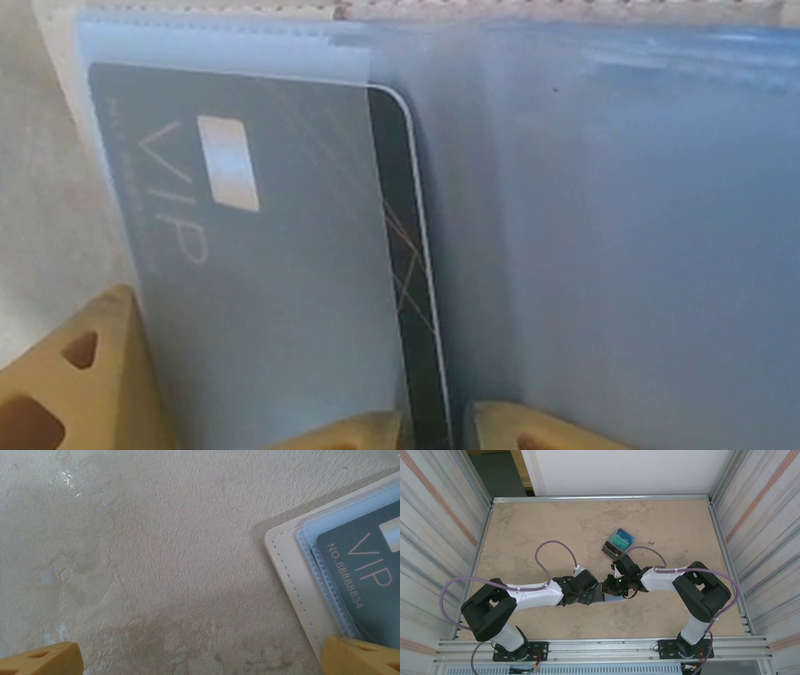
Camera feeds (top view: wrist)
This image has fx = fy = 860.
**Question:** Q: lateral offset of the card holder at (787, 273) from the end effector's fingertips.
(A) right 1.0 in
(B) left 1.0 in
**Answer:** A

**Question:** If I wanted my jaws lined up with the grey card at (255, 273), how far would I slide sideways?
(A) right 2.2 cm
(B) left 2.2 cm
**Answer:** B

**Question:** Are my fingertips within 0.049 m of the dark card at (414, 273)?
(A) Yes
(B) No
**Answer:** A

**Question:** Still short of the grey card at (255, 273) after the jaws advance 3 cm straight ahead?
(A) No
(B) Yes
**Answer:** A

